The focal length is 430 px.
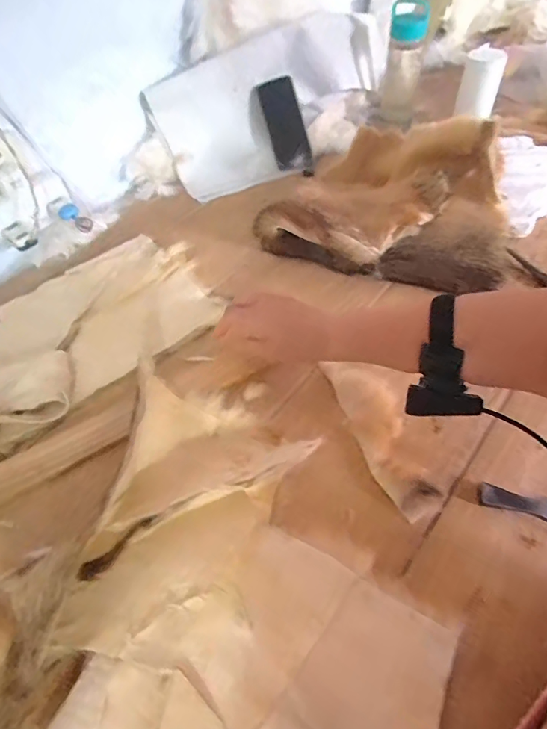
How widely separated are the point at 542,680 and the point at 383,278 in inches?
19.05

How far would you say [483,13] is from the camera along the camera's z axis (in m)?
1.014

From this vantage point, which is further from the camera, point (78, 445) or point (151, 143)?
point (151, 143)

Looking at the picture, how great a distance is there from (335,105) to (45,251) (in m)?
0.626

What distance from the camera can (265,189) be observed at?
80.0 centimetres

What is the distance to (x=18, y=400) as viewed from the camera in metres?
0.524

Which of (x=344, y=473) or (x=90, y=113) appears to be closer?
(x=344, y=473)

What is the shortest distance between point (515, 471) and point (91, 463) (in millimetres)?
485

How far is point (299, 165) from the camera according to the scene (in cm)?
81.9

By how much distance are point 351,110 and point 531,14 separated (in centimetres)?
53.2

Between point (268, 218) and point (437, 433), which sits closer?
point (437, 433)

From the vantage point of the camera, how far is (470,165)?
0.611 m

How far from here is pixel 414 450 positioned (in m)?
0.482

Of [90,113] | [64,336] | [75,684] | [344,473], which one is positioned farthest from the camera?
[90,113]

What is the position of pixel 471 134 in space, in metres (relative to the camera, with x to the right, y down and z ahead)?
(0.269, -0.313, 0.581)

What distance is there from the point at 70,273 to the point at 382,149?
54.4 centimetres

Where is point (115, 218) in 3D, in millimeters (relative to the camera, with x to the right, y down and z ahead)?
(-290, -268, 782)

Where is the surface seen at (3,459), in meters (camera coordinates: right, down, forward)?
(-0.323, 0.114, 0.510)

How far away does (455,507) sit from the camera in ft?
1.475

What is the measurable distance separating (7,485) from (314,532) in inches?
14.04

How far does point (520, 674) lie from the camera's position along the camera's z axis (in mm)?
363

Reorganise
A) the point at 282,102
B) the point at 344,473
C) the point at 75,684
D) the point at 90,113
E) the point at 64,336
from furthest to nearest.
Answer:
the point at 282,102
the point at 90,113
the point at 64,336
the point at 344,473
the point at 75,684

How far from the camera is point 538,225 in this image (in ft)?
2.188
